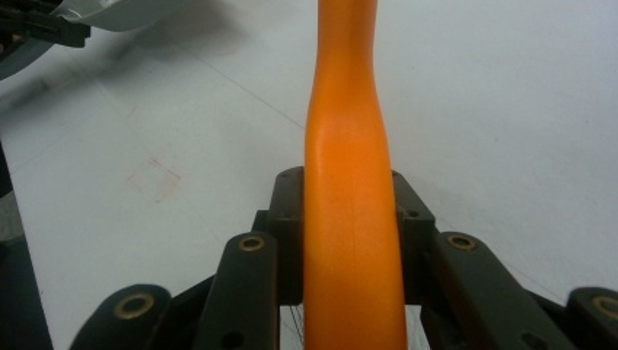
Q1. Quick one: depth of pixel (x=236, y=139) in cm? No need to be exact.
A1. ~24 centimeters

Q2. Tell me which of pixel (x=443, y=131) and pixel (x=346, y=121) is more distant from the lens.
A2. pixel (x=443, y=131)

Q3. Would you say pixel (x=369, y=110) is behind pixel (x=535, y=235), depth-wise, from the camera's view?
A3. no

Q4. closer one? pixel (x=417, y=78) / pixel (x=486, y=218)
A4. pixel (x=486, y=218)

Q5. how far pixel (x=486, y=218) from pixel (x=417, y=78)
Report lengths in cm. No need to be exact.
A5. ~11 centimeters

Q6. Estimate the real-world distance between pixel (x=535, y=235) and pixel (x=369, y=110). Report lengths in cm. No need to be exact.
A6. ~12 centimeters

